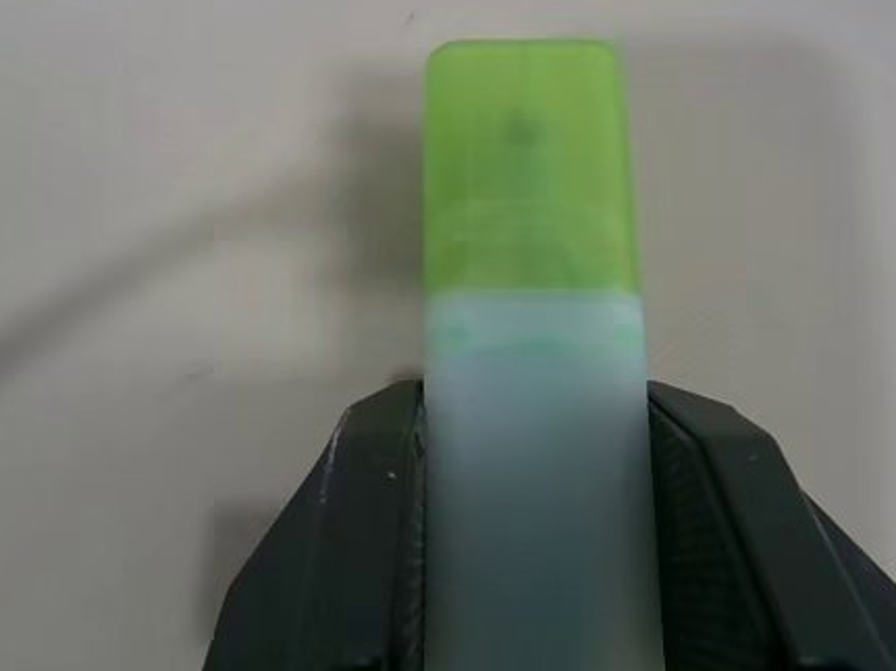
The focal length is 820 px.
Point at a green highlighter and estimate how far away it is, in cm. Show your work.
Location: (526, 258)
Opposite edges: (431, 439), (647, 439)
Size in the image = 647 - 431 = 216 px
Real size ≈ 2.3 cm
Distance from the camera = focal length × real size / size in the image = 820 × 2.3 / 216 = 8.7 cm
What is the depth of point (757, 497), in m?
0.070
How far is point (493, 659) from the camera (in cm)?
8.1
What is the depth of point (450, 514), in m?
0.085
